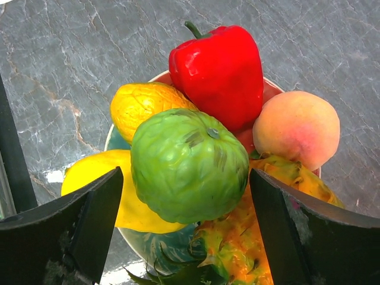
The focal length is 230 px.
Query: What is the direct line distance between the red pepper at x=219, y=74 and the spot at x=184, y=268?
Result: 15.5 centimeters
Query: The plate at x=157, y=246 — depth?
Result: 21.7 centimeters
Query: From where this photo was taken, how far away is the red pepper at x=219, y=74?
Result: 17.8 centimeters
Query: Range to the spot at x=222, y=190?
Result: 12.6 centimeters
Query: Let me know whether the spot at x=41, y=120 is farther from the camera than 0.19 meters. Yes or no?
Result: yes
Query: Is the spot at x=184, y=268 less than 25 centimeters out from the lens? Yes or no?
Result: yes
